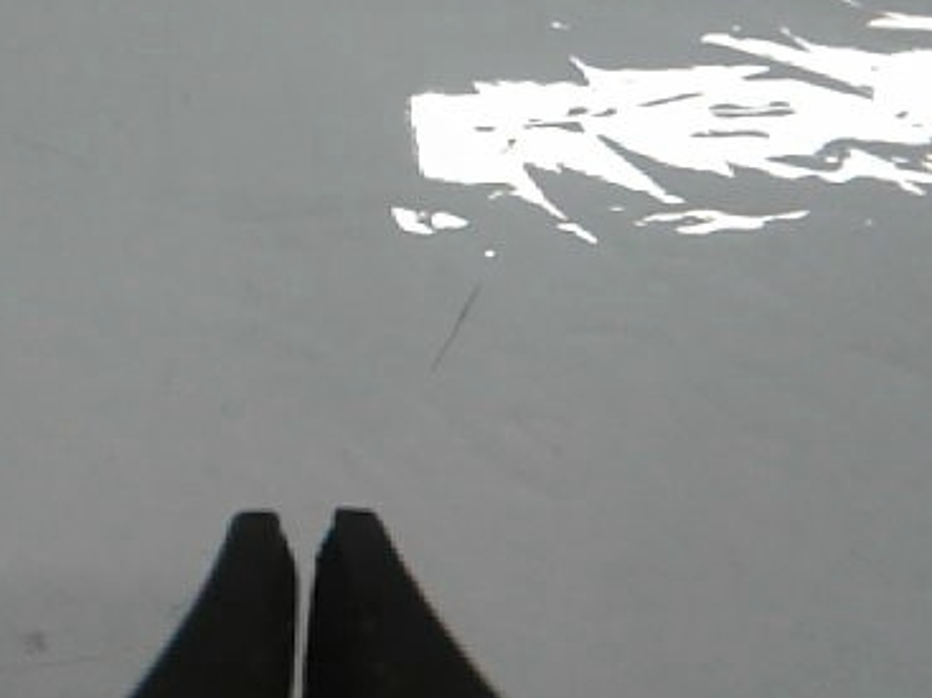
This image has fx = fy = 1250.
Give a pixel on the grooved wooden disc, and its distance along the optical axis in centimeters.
Grooved wooden disc not visible
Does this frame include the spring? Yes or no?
No
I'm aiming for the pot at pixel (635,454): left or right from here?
Not in view
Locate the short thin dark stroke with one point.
(455,331)
